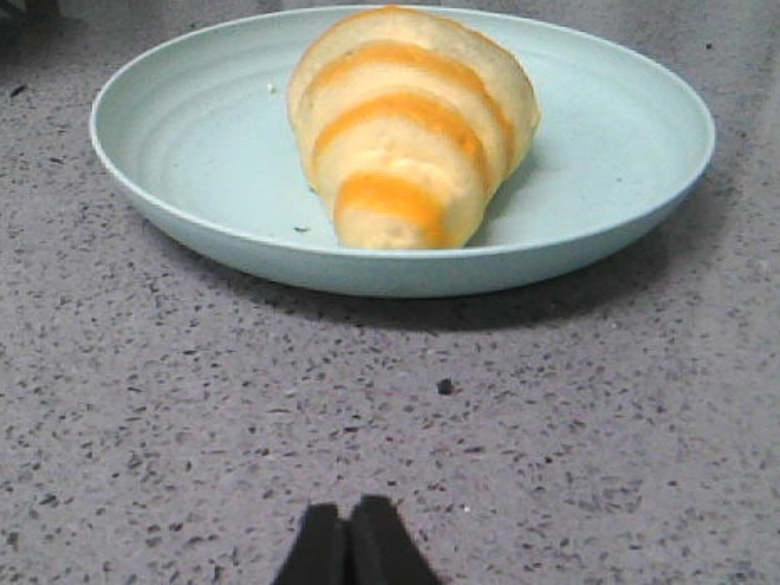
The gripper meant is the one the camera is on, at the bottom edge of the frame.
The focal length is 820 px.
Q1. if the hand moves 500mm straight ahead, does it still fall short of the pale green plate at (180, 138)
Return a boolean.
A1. False

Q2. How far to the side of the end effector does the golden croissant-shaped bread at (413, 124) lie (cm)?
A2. Right 1.8cm

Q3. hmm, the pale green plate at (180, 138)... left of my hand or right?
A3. Left

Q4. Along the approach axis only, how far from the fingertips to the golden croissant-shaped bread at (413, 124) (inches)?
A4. 5.5in

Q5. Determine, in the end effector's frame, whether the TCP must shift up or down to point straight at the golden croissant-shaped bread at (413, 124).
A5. Up

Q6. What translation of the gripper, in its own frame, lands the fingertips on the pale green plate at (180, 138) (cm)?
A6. Left 6.1cm, up 3.4cm, forward 20.9cm

